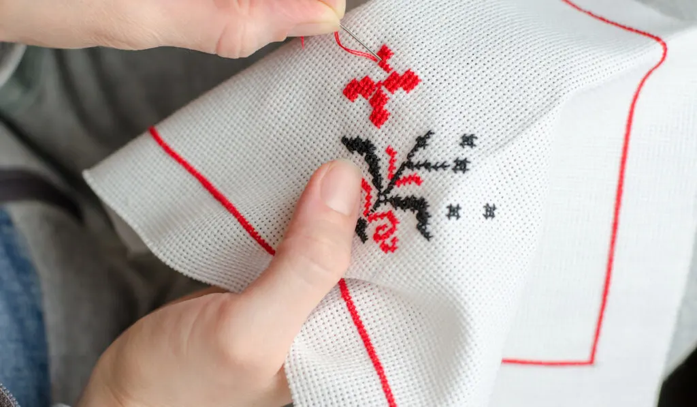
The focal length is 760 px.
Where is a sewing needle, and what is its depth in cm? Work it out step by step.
Location: (360, 41)
Opposite edges: (339, 24), (381, 60)
Apparent size = √((381 - 339)² + (60 - 24)²) = 55 px
Physical size ≈ 1.6 cm
Depth = focal length · physical size / apparent size = 760 · 1.6 / 55 = 22.1 cm
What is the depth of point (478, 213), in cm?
20.1
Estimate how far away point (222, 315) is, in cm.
20.4
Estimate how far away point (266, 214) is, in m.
0.222
